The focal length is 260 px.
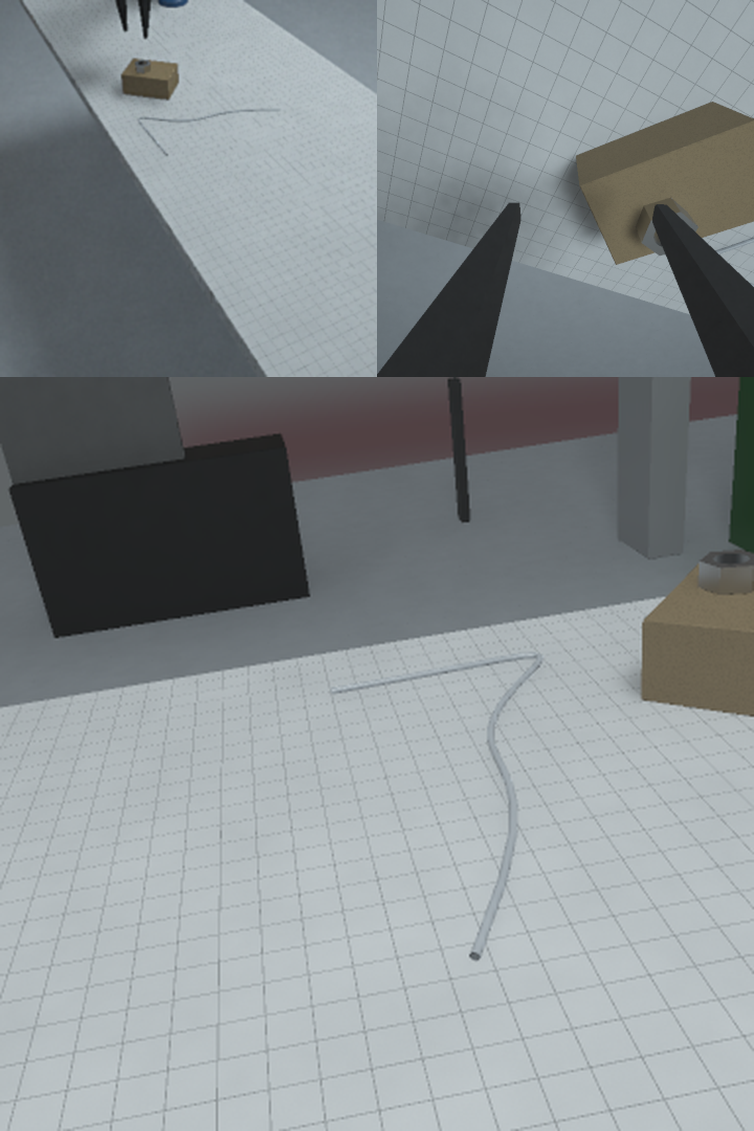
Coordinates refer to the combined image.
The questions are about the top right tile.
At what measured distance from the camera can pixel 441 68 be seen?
0.592 ft

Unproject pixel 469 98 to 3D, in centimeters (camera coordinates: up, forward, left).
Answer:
(6.5, 19.0, 6.8)

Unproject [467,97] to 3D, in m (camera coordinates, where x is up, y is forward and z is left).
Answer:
(0.065, 0.190, 0.070)

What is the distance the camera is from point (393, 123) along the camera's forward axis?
0.652 feet

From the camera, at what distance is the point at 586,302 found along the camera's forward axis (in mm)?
1406

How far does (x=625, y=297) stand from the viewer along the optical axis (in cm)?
139.5

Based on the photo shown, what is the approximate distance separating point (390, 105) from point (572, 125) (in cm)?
13.2

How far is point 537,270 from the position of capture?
1.28 m

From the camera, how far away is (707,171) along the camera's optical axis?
164mm

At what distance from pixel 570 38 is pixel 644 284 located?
0.25 meters

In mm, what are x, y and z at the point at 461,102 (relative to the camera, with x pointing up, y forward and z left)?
(63, 191, 75)

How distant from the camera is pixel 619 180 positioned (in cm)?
16.6

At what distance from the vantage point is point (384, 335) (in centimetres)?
151.9

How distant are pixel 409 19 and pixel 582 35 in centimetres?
10.9

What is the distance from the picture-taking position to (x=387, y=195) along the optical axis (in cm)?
23.0
